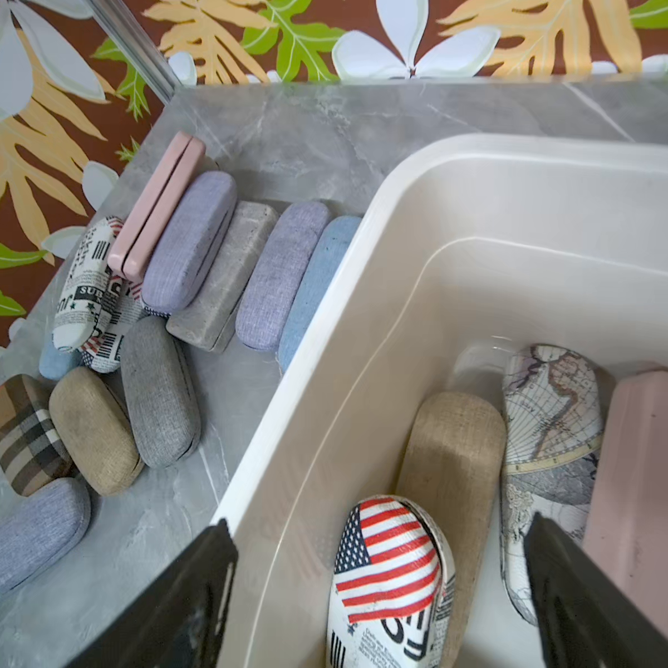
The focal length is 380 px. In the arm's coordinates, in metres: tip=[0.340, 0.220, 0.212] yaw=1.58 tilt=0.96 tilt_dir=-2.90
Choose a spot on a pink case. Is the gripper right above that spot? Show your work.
Pink case: pixel (667, 495)
Going straight down, the gripper lands at: (433, 541)
Error right in the picture: about 0.118 m
Error up in the picture: about 0.021 m
Picture right, in the arm's axes = (cos(yaw), sin(yaw)) = (cos(1.58), sin(1.58)) = (-0.009, 1.000)
Picture up, in the arm's axes = (-sin(yaw), cos(yaw)) = (-1.000, -0.009)
Move = error right * picture right + error up * picture up = 0.118 * (-0.009, 1.000) + 0.021 * (-1.000, -0.009) = (-0.022, 0.118) m
New position = tip + move = (0.340, 0.220) + (-0.022, 0.118) = (0.318, 0.338) m
Length of the move = sqrt((-0.022)^2 + 0.118^2) = 0.120 m
Lined up (within 0.02 m)? 0.120 >= 0.02, so no
